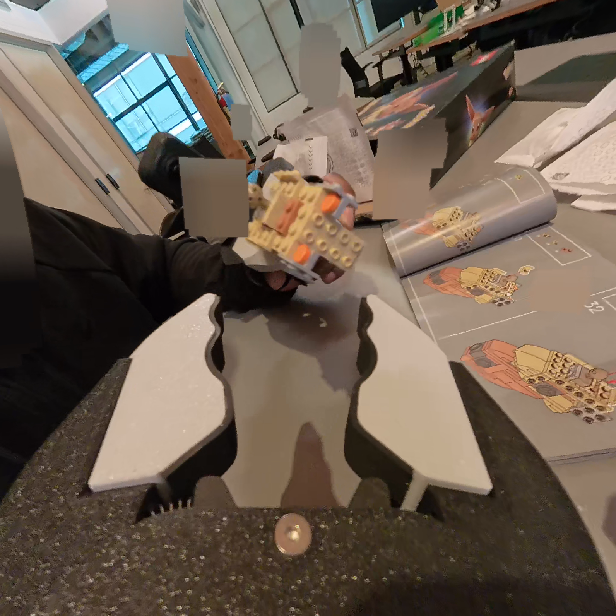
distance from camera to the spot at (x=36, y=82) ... 284.7 cm.
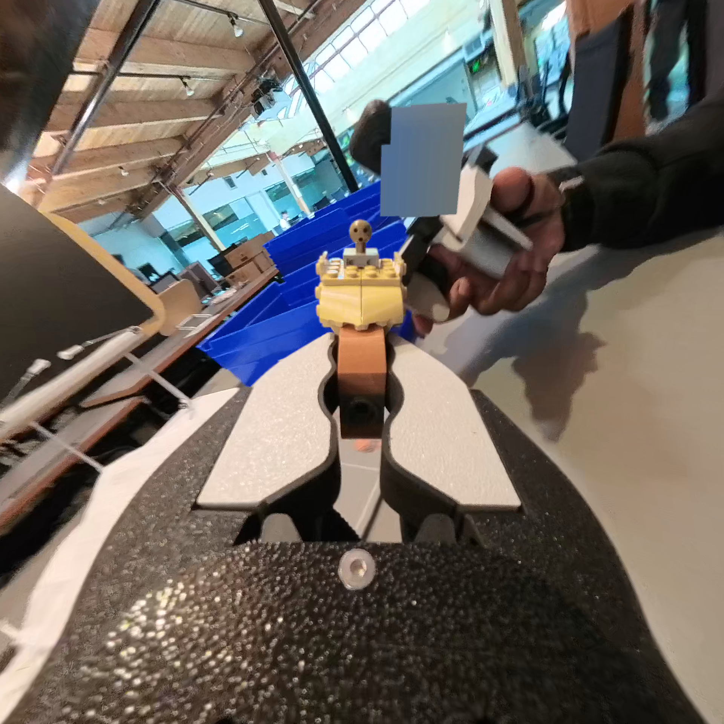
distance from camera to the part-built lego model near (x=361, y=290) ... 11.9 cm.
